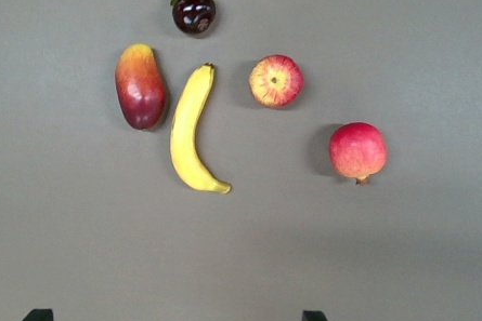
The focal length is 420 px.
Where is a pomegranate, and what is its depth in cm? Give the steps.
Position in the image: (357, 150)
Edges: (335, 130), (378, 170)
Size in the image = sqrt((378 - 335)**2 + (170 - 130)**2) = 59 px
True size ~ 7.8 cm
Depth = focal length * true size / size in the image = 420 * 7.8 / 59 = 55.5 cm
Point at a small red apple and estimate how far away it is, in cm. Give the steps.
Position in the image: (276, 80)
Edges: (256, 100), (293, 62)
Size in the image = sqrt((293 - 256)**2 + (100 - 62)**2) = 53 px
True size ~ 6.9 cm
Depth = focal length * true size / size in the image = 420 * 6.9 / 53 = 54.7 cm
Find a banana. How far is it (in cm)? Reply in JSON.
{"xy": [190, 166], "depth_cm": 61.2}
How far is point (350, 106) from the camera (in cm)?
61.4
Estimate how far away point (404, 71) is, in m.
0.601
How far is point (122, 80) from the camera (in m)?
0.588
